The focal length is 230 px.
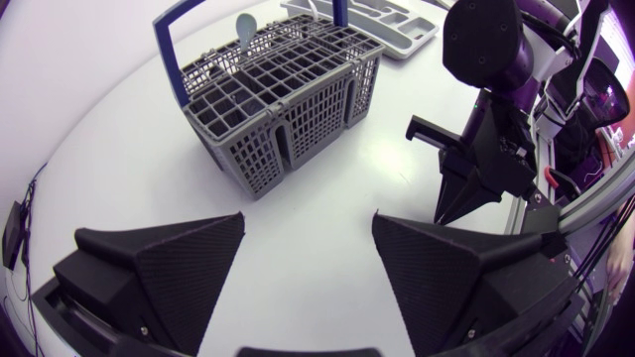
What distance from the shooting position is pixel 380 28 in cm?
43.7

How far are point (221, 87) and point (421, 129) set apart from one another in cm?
19.0

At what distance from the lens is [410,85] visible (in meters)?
0.366

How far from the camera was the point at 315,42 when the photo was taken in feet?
0.800

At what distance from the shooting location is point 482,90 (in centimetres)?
14.7

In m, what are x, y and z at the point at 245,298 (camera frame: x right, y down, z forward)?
(-0.066, 0.145, 0.200)

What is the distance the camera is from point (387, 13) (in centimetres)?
46.7

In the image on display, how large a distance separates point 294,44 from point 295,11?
0.352 m

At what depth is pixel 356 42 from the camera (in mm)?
238

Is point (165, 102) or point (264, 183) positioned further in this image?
point (165, 102)

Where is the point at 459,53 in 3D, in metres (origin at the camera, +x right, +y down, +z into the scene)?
(0.100, -0.072, 0.111)

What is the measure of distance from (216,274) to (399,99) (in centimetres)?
36.2

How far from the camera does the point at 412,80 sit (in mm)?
375

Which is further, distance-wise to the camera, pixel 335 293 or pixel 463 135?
pixel 335 293

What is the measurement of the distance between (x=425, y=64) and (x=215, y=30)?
0.569 metres

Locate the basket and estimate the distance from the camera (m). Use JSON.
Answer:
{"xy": [279, 110], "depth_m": 0.174}

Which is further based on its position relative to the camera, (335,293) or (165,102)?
(165,102)

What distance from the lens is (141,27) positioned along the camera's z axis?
415 millimetres
